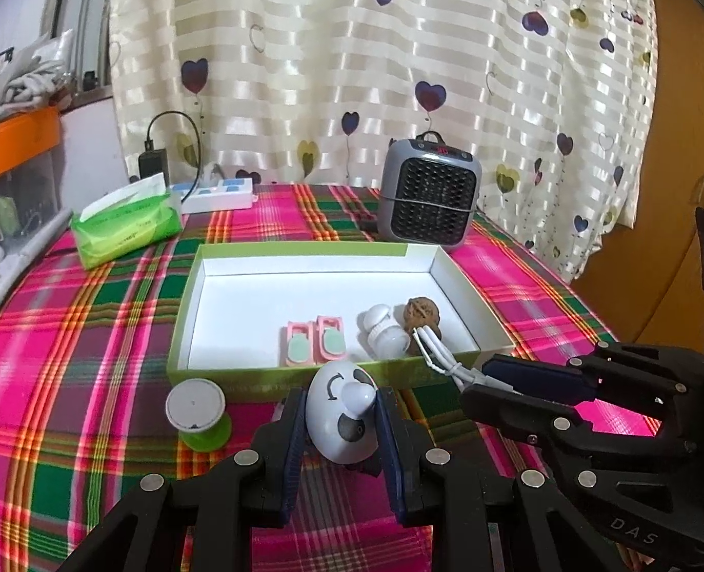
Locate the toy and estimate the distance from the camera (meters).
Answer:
(338, 419), 0.106 meters

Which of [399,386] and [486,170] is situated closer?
[399,386]

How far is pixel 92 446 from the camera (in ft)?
0.42

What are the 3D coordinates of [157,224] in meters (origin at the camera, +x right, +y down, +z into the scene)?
(-0.219, -0.075, 0.306)

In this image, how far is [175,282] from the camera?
0.888 feet

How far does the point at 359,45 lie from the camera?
42.0cm

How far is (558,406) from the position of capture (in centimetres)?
9.9

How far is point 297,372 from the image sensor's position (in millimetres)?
171

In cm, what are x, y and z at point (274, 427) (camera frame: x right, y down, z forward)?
(-2.4, 4.4, 8.9)

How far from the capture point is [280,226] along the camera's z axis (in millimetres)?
386

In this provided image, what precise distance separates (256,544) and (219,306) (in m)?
0.19

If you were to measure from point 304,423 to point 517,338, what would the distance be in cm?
24.9

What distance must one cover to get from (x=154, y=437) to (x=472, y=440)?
205mm

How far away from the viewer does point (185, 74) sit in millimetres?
384

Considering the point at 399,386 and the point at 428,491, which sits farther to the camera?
the point at 399,386

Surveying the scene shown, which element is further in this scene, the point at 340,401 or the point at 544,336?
the point at 544,336

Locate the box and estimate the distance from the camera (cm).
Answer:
[218,372], 15.8 cm

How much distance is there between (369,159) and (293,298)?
396 mm

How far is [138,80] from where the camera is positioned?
34.4 cm
